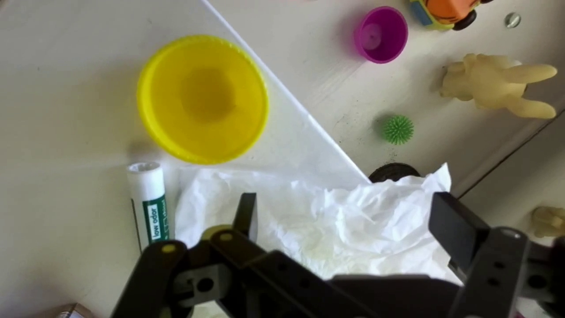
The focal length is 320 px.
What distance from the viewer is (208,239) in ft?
0.371

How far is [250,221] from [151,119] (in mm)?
68

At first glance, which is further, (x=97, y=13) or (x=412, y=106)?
(x=412, y=106)

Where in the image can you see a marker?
[147,194]

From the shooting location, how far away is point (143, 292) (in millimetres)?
87

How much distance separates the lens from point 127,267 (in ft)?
0.687

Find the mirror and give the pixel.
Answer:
(498, 189)

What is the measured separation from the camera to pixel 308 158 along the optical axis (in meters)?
0.203

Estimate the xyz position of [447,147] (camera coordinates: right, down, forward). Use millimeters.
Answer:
(234, -20, 467)

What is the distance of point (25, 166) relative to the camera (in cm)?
17.7

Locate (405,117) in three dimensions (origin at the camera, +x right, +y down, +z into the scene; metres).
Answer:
(0.154, -0.056, 0.413)

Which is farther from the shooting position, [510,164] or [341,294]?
[510,164]

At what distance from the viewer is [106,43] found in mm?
164

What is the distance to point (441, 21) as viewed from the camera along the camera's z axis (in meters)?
0.371

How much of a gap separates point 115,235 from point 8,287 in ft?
0.242

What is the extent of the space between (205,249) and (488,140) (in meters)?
0.487

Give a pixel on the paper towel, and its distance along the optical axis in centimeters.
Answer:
(375,220), 22.3 centimeters

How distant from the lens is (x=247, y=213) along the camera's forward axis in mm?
132

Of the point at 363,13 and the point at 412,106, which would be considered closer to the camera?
the point at 363,13

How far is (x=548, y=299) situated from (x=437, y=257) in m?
0.139

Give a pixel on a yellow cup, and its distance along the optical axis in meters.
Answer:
[203,101], 0.179 meters
